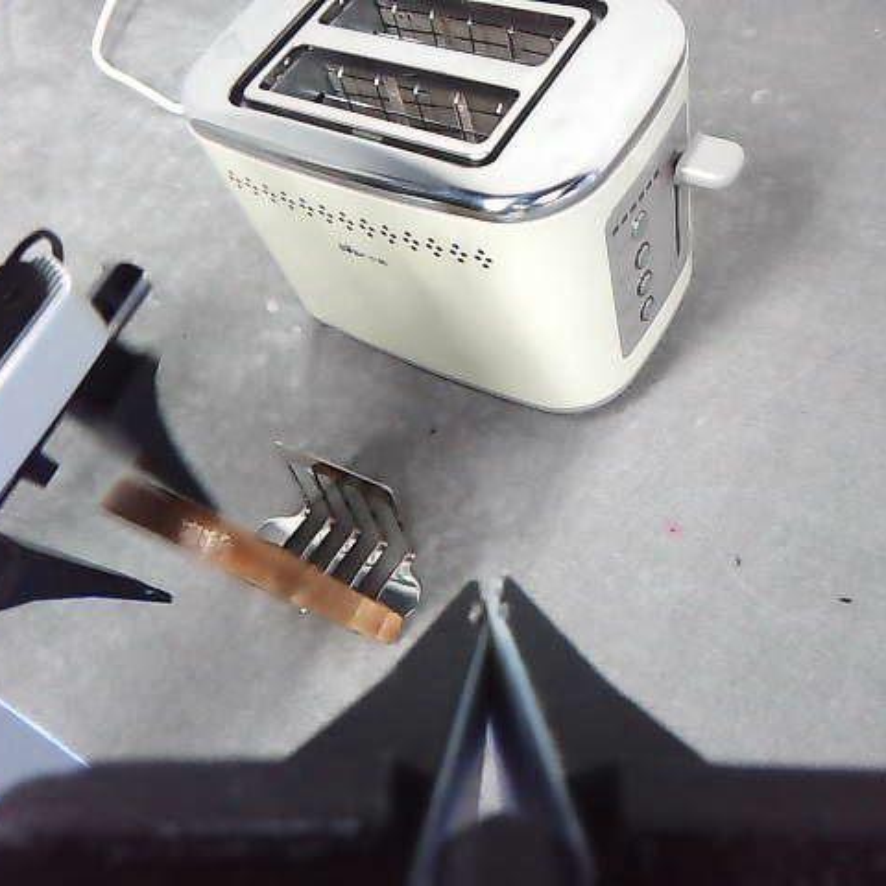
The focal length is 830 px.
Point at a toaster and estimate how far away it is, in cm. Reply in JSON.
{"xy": [462, 176], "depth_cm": 35.2}
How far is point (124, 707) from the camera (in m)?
0.459
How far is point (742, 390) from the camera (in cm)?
47.9
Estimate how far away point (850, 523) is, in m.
0.427
